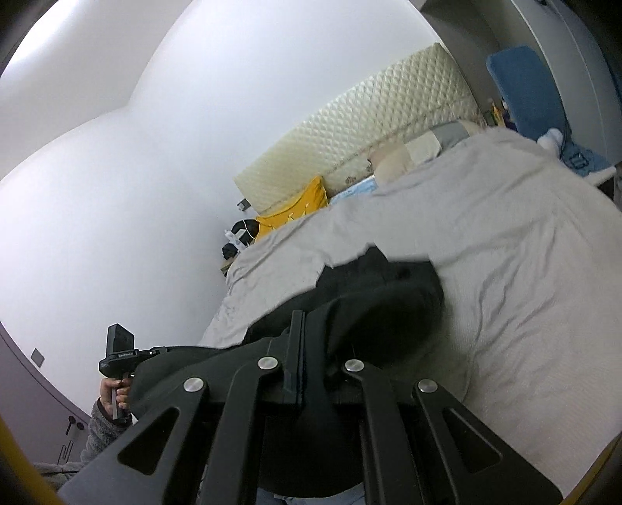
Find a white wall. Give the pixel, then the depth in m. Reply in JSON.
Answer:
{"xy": [117, 175], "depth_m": 1.389}

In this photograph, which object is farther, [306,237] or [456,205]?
[306,237]

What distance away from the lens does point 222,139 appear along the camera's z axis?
1629mm

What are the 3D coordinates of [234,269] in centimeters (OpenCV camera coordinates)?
(-47.7, 8.7, 149.9)

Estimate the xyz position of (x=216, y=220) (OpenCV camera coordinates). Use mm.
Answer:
(-860, -329, 2121)

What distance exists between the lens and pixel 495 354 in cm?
28.2

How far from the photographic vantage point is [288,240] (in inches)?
53.34

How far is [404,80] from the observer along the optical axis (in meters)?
0.978

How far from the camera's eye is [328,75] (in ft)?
3.794

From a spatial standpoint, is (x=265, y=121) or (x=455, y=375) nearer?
(x=455, y=375)

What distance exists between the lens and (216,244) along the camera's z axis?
2.043 meters

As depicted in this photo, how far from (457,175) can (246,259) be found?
1.261m

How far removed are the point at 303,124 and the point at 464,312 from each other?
1392 millimetres

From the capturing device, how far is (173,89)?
139.1 centimetres

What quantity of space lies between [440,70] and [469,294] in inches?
49.16

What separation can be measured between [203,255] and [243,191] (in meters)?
0.637

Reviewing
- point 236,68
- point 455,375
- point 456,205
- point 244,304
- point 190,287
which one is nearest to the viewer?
point 455,375

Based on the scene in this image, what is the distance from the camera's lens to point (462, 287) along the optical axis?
426 mm
